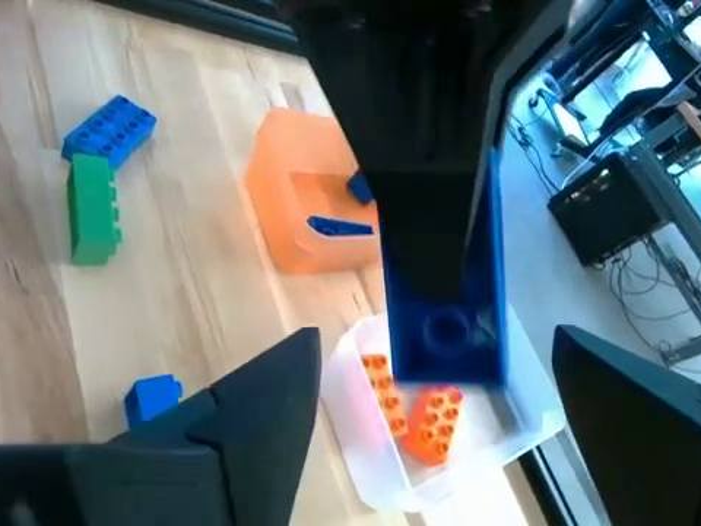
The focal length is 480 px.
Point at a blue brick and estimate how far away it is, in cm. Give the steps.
Location: (156, 392)
Endpoints: (124, 408), (181, 384)
Span in the image = √((181 − 124)² + (408 − 384)²) = 62 px
Actual span ≈ 3.3 cm
Depth = focal length × actual span ÷ span in the image = 480 × 3.3 ÷ 62 = 25.5 cm
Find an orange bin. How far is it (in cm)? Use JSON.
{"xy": [303, 162], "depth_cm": 44.4}
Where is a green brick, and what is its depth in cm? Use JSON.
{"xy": [94, 233], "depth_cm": 27.8}
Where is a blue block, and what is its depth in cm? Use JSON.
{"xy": [117, 129], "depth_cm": 33.5}
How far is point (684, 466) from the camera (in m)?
0.064
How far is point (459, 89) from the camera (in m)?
0.088
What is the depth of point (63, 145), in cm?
31.2
